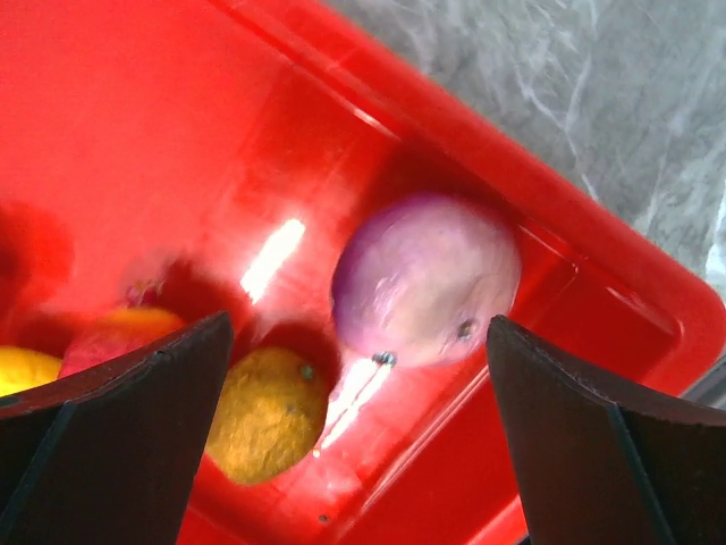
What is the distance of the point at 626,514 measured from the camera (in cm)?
6.9

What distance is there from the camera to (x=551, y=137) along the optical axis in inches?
7.62

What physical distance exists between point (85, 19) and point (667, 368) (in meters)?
0.274

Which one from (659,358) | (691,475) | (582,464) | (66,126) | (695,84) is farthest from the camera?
(66,126)

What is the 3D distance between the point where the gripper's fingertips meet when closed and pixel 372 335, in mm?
17

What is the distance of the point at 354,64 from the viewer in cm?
12.3

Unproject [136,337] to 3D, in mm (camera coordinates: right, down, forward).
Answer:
(-102, 29, 192)

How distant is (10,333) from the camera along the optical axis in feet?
0.843

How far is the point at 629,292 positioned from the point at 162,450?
0.445 feet

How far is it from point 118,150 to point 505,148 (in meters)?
0.188

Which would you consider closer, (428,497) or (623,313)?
(623,313)

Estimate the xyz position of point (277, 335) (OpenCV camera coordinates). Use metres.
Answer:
(-0.050, 0.034, 0.234)

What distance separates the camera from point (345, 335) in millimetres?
174

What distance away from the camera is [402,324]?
0.527ft

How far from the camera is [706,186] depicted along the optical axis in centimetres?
19.2

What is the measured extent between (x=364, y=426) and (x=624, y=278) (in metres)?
0.161

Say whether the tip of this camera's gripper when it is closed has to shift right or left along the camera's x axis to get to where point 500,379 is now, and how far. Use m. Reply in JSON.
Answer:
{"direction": "right", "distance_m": 0.044}

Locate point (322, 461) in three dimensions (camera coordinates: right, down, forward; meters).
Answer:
(-0.028, 0.109, 0.254)

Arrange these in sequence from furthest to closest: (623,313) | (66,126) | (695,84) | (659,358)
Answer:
(66,126) → (695,84) → (623,313) → (659,358)

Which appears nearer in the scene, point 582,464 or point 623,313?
point 582,464

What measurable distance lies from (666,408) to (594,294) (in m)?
0.114

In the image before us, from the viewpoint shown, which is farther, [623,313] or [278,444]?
[278,444]

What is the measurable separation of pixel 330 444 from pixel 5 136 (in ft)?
0.767

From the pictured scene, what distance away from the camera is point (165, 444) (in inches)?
4.10

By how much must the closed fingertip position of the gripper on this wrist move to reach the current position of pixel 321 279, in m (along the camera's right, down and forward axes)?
(-0.020, -0.014, 0.073)

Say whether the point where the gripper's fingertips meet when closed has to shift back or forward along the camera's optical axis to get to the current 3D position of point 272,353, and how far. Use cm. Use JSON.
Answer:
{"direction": "forward", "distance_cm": 6.2}

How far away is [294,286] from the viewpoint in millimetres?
225
